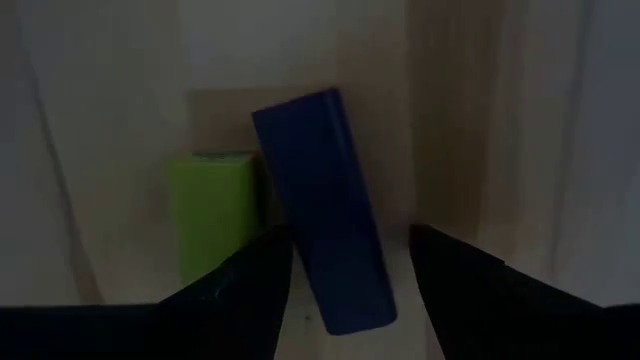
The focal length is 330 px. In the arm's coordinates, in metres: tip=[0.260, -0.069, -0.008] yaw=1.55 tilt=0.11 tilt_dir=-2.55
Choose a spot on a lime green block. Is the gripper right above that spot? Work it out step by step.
Lime green block: pixel (209, 216)
Going straight down, the gripper lands at: (354, 236)
Error right in the picture ≈ -0.043 m
Error up in the picture ≈ 0.012 m
Picture right, in the arm's axes = (cos(yaw), sin(yaw)) = (cos(1.55), sin(1.55)) = (0.021, 1.000)
Picture up, in the arm's axes = (-sin(yaw), cos(yaw)) = (-1.000, 0.021)
Move = error right · picture right + error up · picture up = -0.043 · (0.021, 1.000) + 0.012 · (-1.000, 0.021) = (-0.013, -0.043) m
Target = tip + move = (0.260, -0.069) + (-0.013, -0.043) = (0.247, -0.112) m
Distance to move = √((-0.013)² + (-0.043)²) = 0.045 m
Lined up (within 0.02 m)? 0.045 ≥ 0.02, so no
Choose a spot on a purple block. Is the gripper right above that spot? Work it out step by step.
Purple block: pixel (322, 204)
Going straight down, the gripper lands at: (354, 236)
Error right in the picture ≈ -0.010 m
Error up in the picture ≈ 0.015 m
Picture right, in the arm's axes = (cos(yaw), sin(yaw)) = (cos(1.55), sin(1.55)) = (0.021, 1.000)
Picture up, in the arm's axes = (-sin(yaw), cos(yaw)) = (-1.000, 0.021)
Move = error right · picture right + error up · picture up = -0.010 · (0.021, 1.000) + 0.015 · (-1.000, 0.021) = (-0.015, -0.010) m
Target = tip + move = (0.260, -0.069) + (-0.015, -0.010) = (0.245, -0.079) m
Distance to move = √((-0.015)² + (-0.010)²) = 0.018 m
Lined up (within 0.02 m)? 0.018 < 0.02, so yes
